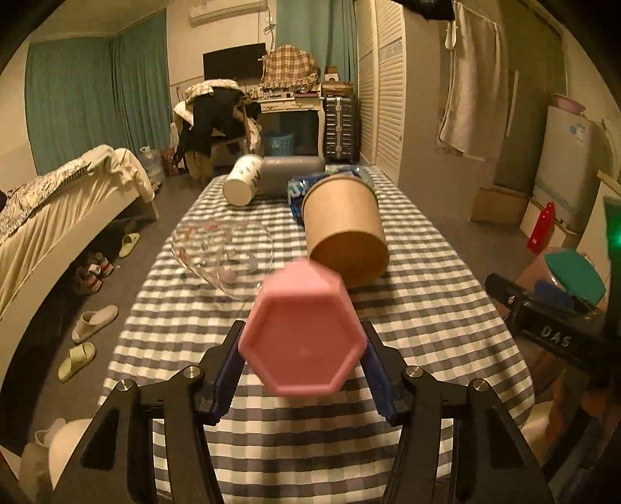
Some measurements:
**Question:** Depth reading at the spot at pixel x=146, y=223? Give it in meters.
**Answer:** 1.49 m

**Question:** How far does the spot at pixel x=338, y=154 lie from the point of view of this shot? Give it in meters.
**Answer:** 2.20 m

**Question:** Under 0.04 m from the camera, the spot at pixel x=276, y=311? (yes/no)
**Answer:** No

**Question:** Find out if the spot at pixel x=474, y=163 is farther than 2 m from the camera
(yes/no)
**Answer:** No

